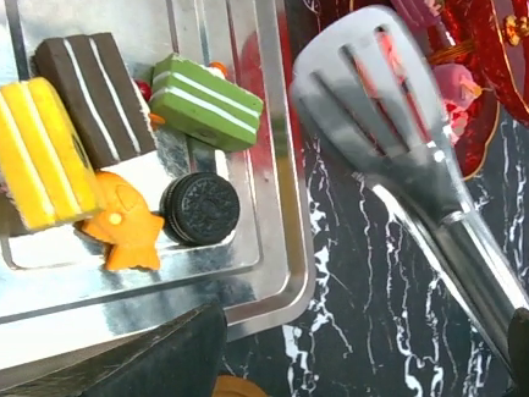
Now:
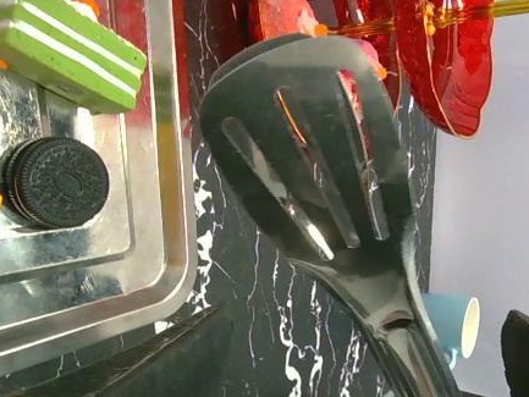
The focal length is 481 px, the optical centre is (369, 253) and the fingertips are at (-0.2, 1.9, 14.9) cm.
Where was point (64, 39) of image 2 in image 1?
[202, 96]
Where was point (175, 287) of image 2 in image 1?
[297, 295]
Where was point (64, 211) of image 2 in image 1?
[207, 230]
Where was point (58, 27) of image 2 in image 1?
[198, 87]
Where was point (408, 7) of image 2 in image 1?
[482, 21]
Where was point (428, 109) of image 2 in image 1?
[515, 111]
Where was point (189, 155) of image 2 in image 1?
[304, 181]
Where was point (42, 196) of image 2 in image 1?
[191, 218]
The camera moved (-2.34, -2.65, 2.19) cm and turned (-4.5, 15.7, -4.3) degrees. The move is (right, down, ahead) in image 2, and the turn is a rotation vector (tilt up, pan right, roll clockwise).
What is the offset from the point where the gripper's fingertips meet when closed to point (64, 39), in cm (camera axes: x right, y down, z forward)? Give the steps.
Same point in image 1: (202, 96)
Lens distortion: small
With the camera's turn undone = (202, 96) rotated by (4.5, -15.7, 4.3) degrees = (42, 5)
Disparity in y = 5 - 39 = -34 px
Pixels from centre = 5 - 253 = -248 px
Depth = (focal length * move down - pixels from centre * move ahead) / disparity = (481 * (-2.65) - (-248) * 2.19) / (-34) = (-1274.65 - (-543.12)) / (-34) = -731.53 / (-34) = 21.5 cm
Right of the camera: about -13.9 cm
Down from the camera: about -9.7 cm
From the fingertips = (right, down, depth) - fingertips = (-13.9, -9.7, 21.5) - (-0.2, 1.9, 14.9) = (-13.7, -11.6, 6.6) cm
Between the fingers? no
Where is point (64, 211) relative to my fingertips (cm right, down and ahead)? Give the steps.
Same point in image 1: (207, 230)
Lens distortion: small
With the camera's turn undone = (207, 230) rotated by (4.5, -15.7, 4.3) degrees = (43, 166)
Disparity in y = 166 - 211 = -45 px
Pixels from centre = 166 - 253 = -87 px
Depth = (focal length * move down - pixels from centre * move ahead) / disparity = (481 * (-2.65) - (-87) * 2.19) / (-45) = (-1274.65 - (-190.53)) / (-45) = -1084.12 / (-45) = 24.1 cm
Right of the camera: about -15.6 cm
Down from the camera: about -2.1 cm
From the fingertips = (right, down, depth) - fingertips = (-15.6, -2.1, 24.1) - (-0.2, 1.9, 14.9) = (-15.4, -4.0, 9.2) cm
Between the fingers? no
